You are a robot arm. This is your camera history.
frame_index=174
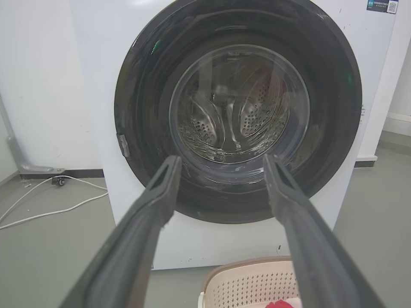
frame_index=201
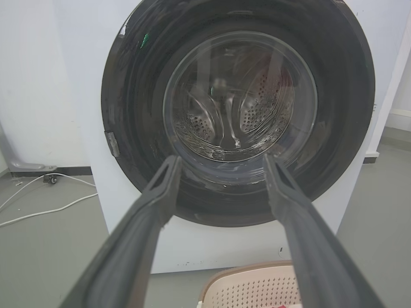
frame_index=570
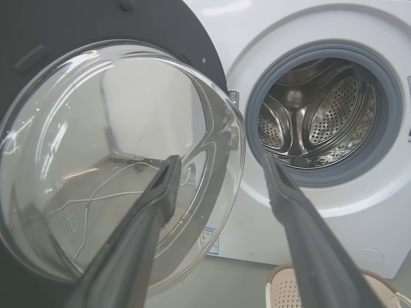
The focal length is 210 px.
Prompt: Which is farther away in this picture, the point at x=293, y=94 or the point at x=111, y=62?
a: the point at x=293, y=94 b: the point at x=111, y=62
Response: a: the point at x=293, y=94

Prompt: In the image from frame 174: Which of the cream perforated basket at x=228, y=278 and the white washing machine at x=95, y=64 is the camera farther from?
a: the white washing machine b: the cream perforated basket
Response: b: the cream perforated basket

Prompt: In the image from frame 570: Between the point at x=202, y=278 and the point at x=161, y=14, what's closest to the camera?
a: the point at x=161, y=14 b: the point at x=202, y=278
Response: a: the point at x=161, y=14

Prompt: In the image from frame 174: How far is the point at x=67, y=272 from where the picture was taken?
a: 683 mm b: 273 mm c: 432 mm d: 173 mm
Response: a: 683 mm

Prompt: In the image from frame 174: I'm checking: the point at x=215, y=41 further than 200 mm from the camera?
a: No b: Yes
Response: b: Yes

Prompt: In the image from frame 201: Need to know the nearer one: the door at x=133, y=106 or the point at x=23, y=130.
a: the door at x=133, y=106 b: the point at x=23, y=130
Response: a: the door at x=133, y=106

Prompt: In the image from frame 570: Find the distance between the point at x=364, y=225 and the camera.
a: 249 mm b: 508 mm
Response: b: 508 mm

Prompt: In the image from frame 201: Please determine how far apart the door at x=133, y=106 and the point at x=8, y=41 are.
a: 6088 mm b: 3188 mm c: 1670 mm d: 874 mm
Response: d: 874 mm

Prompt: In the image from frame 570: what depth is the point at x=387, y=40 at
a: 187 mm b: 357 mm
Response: b: 357 mm

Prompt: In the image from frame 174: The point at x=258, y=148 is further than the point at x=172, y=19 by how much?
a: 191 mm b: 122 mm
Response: a: 191 mm

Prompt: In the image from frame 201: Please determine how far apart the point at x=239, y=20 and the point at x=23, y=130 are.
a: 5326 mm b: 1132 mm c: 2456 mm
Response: b: 1132 mm

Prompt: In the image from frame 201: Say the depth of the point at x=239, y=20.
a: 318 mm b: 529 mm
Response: a: 318 mm

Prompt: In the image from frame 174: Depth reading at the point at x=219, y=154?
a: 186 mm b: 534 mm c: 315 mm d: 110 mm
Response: b: 534 mm

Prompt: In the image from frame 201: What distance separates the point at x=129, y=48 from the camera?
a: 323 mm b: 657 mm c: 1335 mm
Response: a: 323 mm

